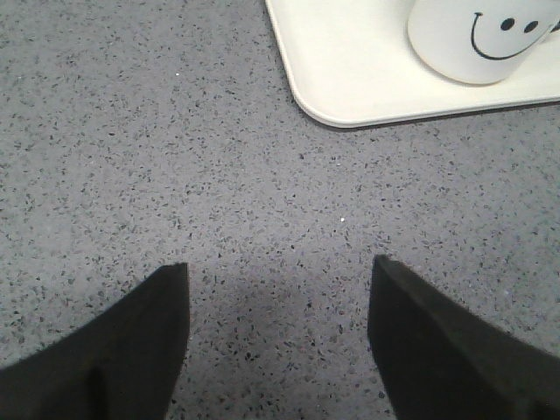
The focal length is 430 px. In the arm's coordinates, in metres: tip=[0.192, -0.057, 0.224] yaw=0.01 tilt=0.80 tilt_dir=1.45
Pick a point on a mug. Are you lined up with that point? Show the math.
Mug: at (473, 41)
Spot straight below the gripper: (241, 350)
Error right in the image ≈ 0.134 m
Error up in the image ≈ 0.189 m
Image right, in the arm's axes = (cos(yaw), sin(yaw)) = (cos(0.01), sin(0.01)) = (1.000, 0.010)
Image up, in the arm's axes = (-sin(yaw), cos(yaw)) = (-0.010, 1.000)
Move = error right × image right + error up × image up = 0.134 × (1.000, 0.010) + 0.189 × (-0.010, 1.000) = (0.132, 0.190) m
Goal = tip + move = (0.192, -0.057) + (0.132, 0.190) = (0.324, 0.133) m
Length of the move = √(0.132² + 0.190²) = 0.231 m
Lined up (within 0.02 m)? 0.231 ≥ 0.02, so no
